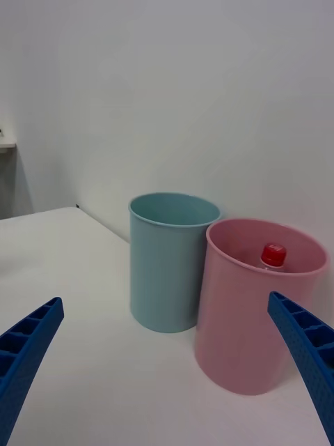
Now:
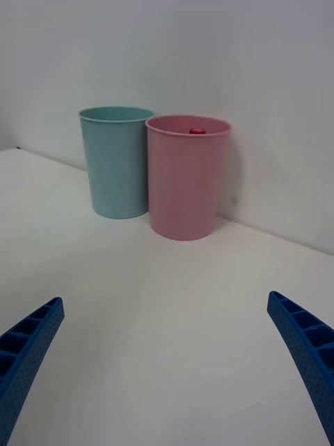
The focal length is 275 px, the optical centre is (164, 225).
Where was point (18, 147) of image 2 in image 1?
[77, 205]
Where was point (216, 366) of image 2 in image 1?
out of view
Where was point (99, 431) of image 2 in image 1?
out of view
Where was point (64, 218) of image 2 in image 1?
[94, 316]
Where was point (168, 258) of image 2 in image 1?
[210, 423]
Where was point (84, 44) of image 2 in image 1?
[154, 123]
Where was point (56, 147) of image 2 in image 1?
[110, 215]
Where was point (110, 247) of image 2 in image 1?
[137, 380]
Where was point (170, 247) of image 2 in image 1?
[215, 399]
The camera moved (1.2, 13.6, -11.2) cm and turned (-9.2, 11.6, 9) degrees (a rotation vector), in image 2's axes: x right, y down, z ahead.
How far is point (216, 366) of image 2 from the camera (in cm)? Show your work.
Match in image 1: out of view, so can't triangulate
Depth ~ 34.4 cm
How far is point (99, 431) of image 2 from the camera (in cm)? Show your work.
Match in image 1: out of view, so can't triangulate
Depth ~ 28.2 cm
